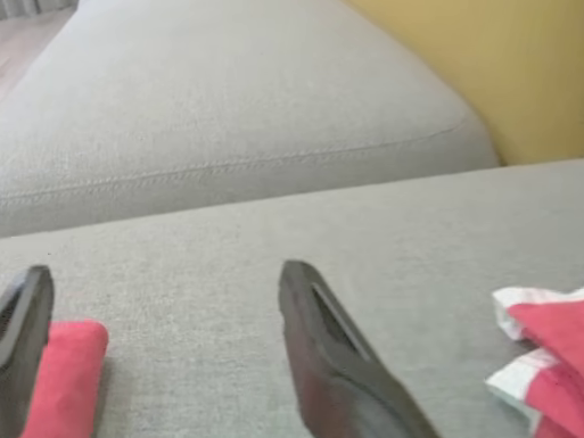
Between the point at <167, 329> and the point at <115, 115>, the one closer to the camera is the point at <167, 329>.
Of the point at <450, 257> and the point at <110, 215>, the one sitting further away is the point at <110, 215>.
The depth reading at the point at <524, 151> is 0.570 metres.
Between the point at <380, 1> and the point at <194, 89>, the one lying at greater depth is the point at <380, 1>.
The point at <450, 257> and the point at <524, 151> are 0.311 metres apart.
